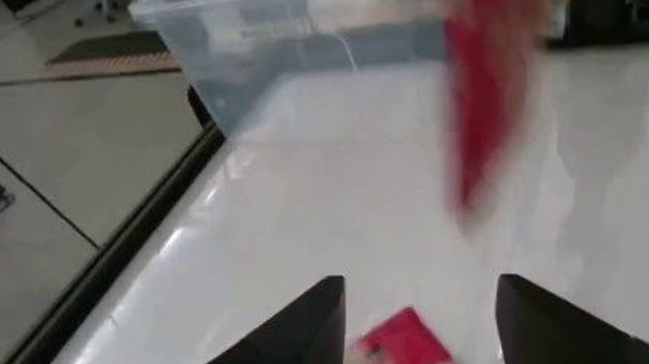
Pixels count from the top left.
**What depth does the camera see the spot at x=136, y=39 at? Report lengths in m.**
It's roughly 3.68m from the lens.

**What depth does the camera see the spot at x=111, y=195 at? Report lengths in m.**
It's roughly 2.23m from the lens.

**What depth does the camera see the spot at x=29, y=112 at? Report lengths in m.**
It's roughly 3.28m from the lens.

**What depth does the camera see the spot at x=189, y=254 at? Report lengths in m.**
It's roughly 0.41m from the lens.

